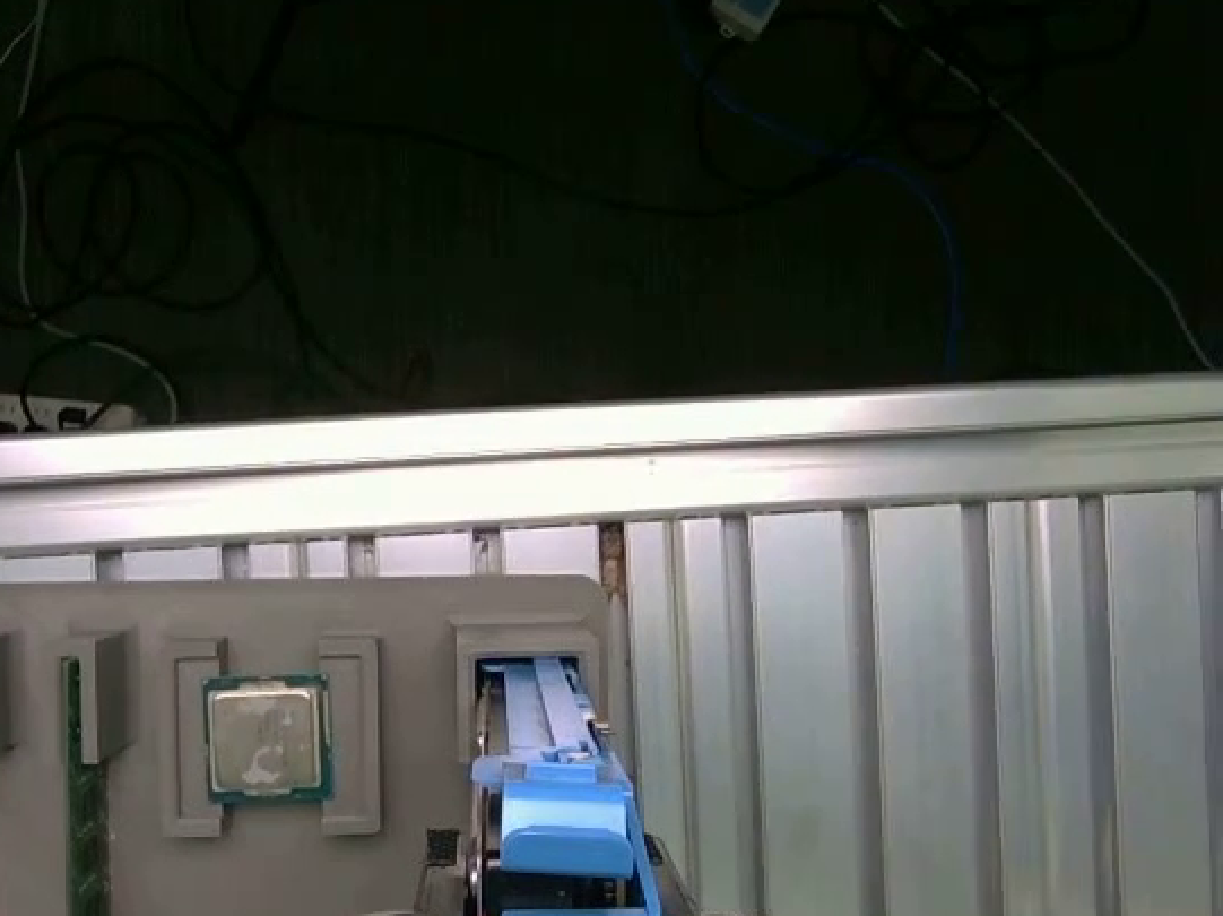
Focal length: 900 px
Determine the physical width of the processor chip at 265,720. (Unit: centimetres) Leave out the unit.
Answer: 3.5
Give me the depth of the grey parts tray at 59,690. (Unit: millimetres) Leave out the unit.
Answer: 271
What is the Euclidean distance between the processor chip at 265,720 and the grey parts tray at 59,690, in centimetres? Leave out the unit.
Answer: 6.6
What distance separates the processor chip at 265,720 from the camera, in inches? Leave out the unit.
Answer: 10.4
